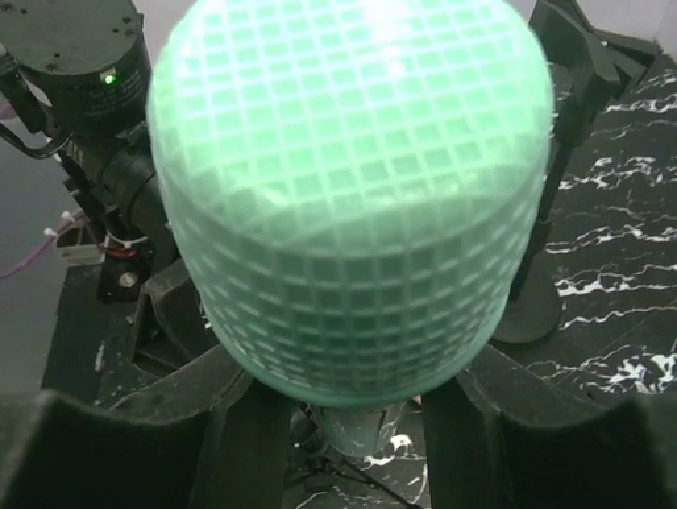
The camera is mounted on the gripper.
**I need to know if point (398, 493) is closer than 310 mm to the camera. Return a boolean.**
False

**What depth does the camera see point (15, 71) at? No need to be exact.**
276 mm.

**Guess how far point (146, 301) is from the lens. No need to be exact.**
230 mm.

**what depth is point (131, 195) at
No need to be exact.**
278 mm.

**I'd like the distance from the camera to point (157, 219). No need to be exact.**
270 mm.

